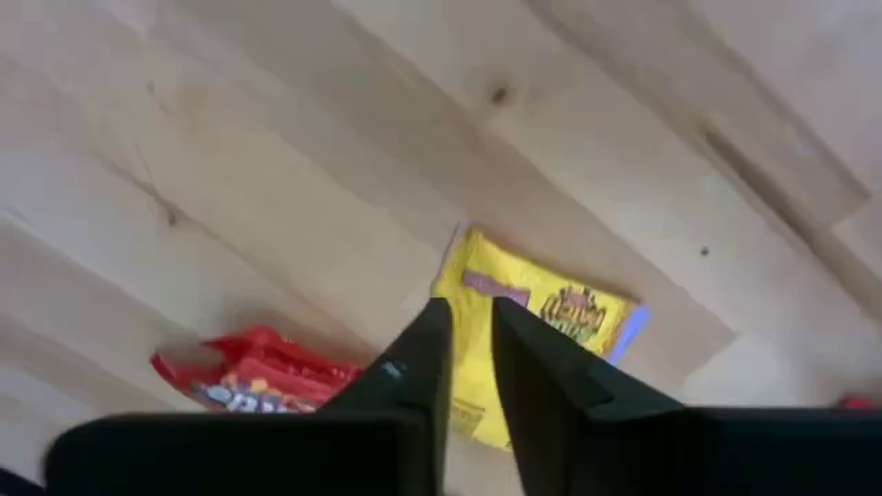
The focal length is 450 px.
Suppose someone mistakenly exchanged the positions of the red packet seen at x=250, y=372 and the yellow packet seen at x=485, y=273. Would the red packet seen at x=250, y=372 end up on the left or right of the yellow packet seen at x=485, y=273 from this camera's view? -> right
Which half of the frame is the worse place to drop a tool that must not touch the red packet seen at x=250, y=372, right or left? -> left
